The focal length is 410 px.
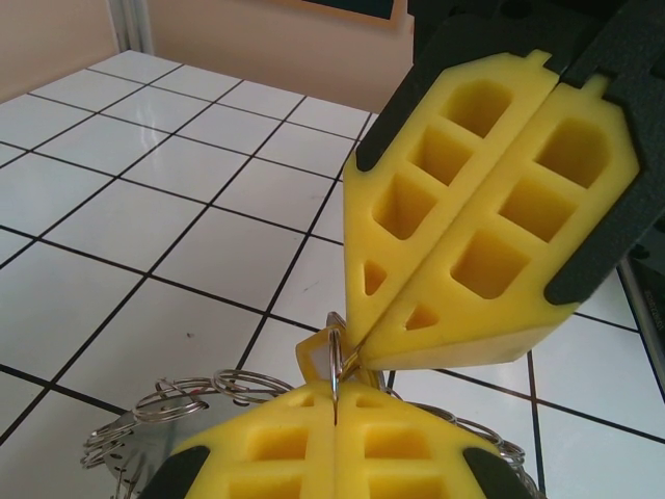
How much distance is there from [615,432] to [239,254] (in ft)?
1.004

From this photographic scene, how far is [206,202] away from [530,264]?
36.3 cm

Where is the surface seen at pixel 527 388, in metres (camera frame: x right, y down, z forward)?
(0.141, 0.097, 0.292)

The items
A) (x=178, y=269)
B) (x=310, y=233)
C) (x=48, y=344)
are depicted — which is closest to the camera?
(x=48, y=344)

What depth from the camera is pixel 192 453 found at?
63 millimetres

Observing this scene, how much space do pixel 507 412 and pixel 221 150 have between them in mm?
381

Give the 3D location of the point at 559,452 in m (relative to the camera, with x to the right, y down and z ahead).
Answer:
(0.147, 0.128, 0.260)

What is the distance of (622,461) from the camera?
26.2 cm

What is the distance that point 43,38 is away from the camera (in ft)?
1.765

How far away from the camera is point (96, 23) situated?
2.012ft

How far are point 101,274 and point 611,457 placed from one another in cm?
37.9

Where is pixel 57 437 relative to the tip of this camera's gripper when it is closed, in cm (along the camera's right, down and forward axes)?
(-15.4, 6.9, 13.3)

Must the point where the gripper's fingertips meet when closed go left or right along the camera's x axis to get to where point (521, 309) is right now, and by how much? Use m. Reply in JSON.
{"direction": "right", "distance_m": 0.031}

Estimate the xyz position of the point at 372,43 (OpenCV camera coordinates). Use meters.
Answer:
(0.060, -0.299, 0.586)

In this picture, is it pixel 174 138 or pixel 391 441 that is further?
pixel 174 138

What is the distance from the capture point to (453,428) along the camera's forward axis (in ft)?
0.230

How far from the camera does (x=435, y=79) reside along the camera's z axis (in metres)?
0.082

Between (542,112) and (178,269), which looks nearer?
(542,112)

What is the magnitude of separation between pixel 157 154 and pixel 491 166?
436 mm

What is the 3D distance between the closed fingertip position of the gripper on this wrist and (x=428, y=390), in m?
0.207

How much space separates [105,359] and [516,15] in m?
0.284

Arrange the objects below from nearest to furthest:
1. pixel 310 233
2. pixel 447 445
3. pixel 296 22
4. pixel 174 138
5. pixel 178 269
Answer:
pixel 447 445
pixel 178 269
pixel 310 233
pixel 174 138
pixel 296 22

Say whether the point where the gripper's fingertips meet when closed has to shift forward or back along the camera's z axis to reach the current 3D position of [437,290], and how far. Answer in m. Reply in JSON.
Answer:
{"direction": "back", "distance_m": 0.019}

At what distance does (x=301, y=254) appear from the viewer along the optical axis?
1.185 ft

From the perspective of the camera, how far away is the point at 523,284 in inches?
2.74

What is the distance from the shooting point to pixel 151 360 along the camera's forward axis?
268 mm

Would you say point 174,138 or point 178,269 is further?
point 174,138
